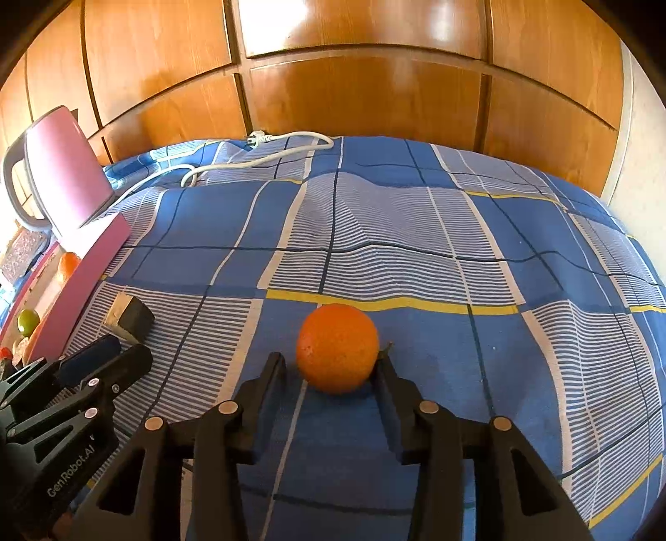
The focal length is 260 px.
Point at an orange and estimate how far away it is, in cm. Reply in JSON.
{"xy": [338, 347], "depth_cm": 9.9}
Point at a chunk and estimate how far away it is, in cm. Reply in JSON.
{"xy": [128, 318], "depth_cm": 12.1}
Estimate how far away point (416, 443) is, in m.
0.064
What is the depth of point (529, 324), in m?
0.123
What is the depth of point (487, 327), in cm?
12.6
